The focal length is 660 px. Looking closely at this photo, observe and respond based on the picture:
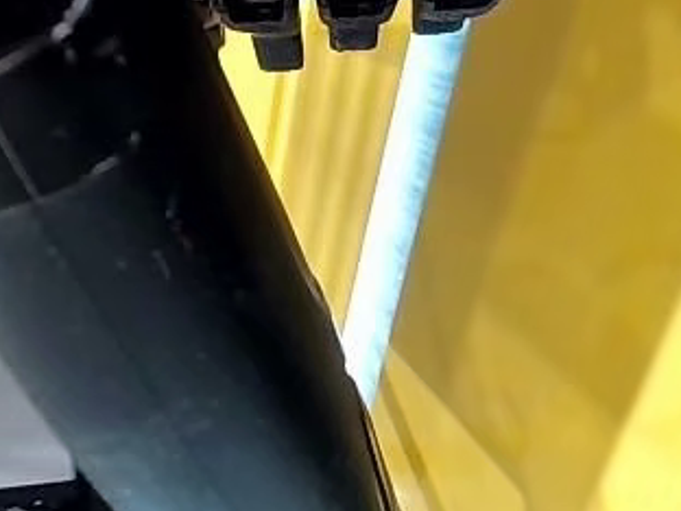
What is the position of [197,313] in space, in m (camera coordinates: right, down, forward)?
(-0.013, 0.005, 0.061)

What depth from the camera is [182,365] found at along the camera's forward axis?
0.063m

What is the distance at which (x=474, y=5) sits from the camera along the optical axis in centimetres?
10.3

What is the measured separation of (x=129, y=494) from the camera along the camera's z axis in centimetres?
7.1

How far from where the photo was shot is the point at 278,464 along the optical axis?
0.240ft

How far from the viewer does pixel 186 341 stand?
6.2cm

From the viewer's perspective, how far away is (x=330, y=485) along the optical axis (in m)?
0.079

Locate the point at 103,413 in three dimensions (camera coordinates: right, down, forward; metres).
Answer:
(-0.023, 0.015, 0.063)

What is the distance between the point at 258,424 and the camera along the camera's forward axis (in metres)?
0.069

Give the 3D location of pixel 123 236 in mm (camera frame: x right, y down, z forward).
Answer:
(-19, -2, 55)

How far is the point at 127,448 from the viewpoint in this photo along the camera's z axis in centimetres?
6.6

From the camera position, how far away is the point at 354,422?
0.081m
